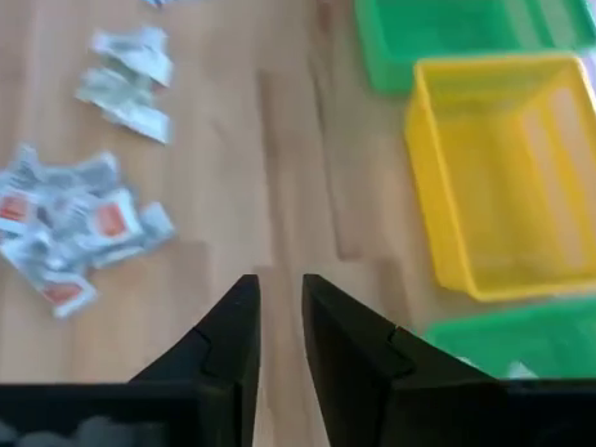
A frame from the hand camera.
**left or right: which way does the small green bin near (420,27) go to reach the yellow bin near (537,233)?**
right

**Is the gripper's fingertip position past the small green bin near (420,27) after moving 620 mm forward? Answer yes or no.**
yes

**The small green bin near (420,27) won't move. To reach it, does the yellow bin near (537,233) go up or down in the image?**
up

